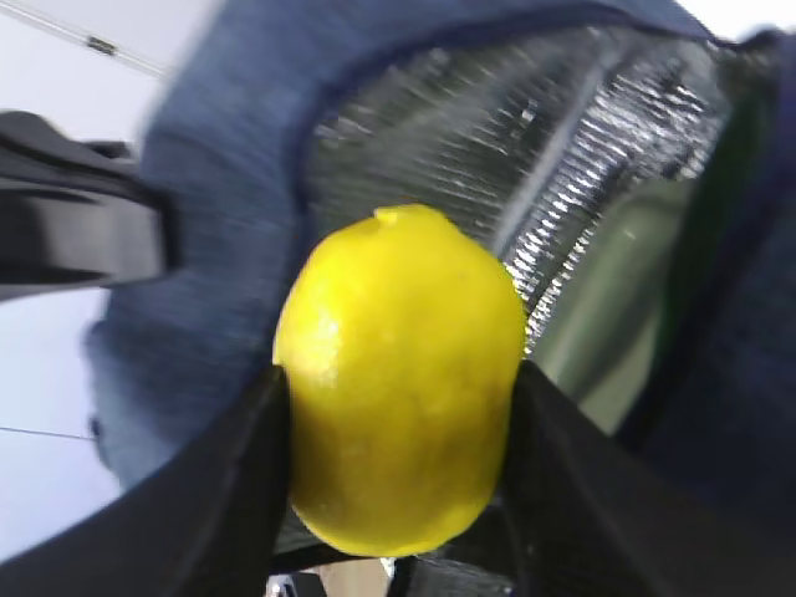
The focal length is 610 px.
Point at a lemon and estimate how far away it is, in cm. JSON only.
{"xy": [399, 341], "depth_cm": 10.0}
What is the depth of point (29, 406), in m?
1.220
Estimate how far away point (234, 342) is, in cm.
16.8
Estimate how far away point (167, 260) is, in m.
0.164
